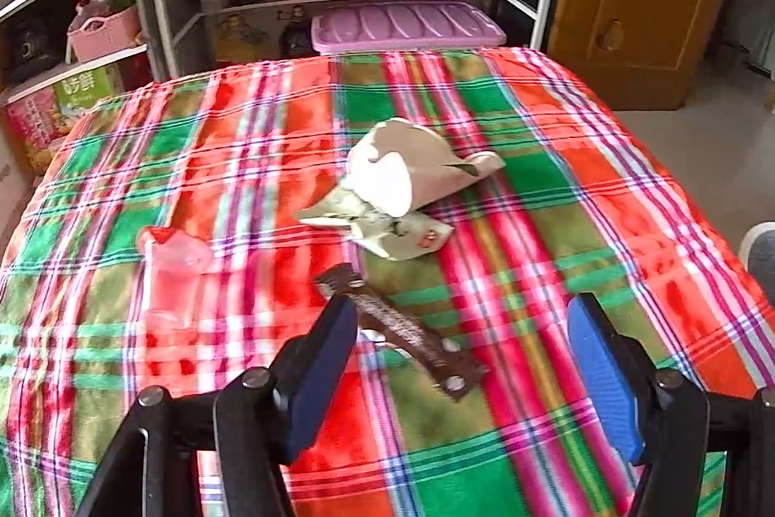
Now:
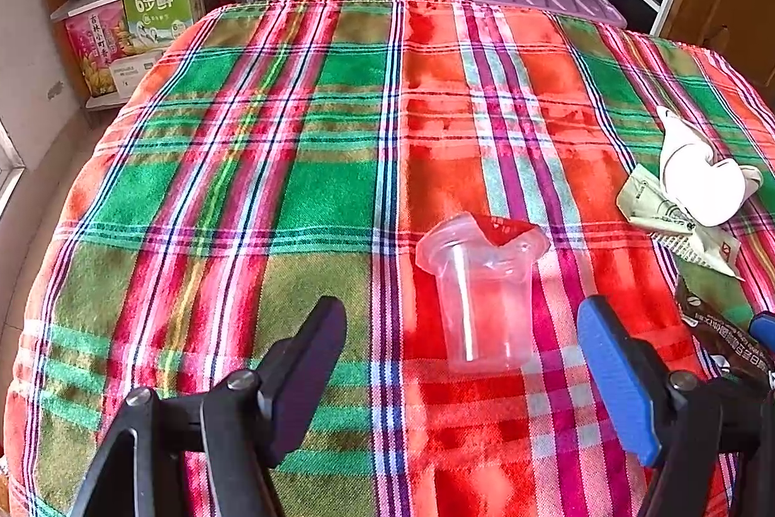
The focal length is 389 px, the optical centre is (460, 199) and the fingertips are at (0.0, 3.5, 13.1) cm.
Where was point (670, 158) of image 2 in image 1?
[352, 164]
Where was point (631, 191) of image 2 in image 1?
[332, 198]
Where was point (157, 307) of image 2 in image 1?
[46, 304]
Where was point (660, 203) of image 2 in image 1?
[361, 204]
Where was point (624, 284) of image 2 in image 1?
[298, 272]
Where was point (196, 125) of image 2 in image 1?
[74, 195]
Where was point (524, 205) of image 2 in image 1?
[236, 221]
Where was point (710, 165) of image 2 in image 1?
[373, 163]
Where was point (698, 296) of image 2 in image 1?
[366, 280]
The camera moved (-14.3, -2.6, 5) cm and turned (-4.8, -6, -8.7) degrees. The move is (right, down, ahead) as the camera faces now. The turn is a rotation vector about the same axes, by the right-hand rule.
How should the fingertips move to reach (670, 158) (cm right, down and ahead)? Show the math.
Match in image 1: (352, 164)
Lens distortion: too large to triangulate
Estimated depth ≈ 17.7 cm
Right of the camera ≈ 10.8 cm
Down from the camera ≈ -2.1 cm
Offset = (right, down, depth) − fingertips = (10.8, -2.1, 17.7) − (0.0, 3.5, 13.1) = (10.8, -5.6, 4.6) cm
Between the fingers? no
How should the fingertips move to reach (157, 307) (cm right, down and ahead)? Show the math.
Match in image 1: (46, 304)
Lens distortion: large, but it mostly cancels out here
Without the rotation = (46, 304) rotated by (4.8, 6, 8.7) degrees = (121, 208)
Parallax in y = 208 − 307 = -99 px
Pixels from centre = 208 − 199 = 9 px
Depth = (focal length × move down − pixels from centre × move ahead) / parallax = (389 × (-2.6) − 9 × 5) / (-99) = (-1011.4 − 45) / (-99) = -1056.4 / (-99) = 10.7 cm
Right of the camera ≈ -11.2 cm
Down from the camera ≈ 4.0 cm
Offset = (right, down, depth) − fingertips = (-11.2, 4.0, 10.7) − (0.0, 3.5, 13.1) = (-11.2, 0.5, -2.4) cm
Between the fingers? no
